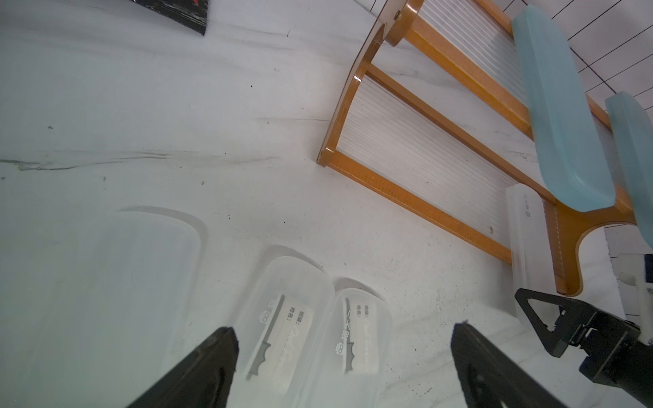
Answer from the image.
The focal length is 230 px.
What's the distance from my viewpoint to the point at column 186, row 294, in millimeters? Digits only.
194
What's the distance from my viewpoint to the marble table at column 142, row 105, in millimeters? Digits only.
220
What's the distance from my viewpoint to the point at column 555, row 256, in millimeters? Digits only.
426
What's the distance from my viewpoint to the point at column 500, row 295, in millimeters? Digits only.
360
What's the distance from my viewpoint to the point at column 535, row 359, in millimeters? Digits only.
354
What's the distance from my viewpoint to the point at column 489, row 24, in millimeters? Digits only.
242
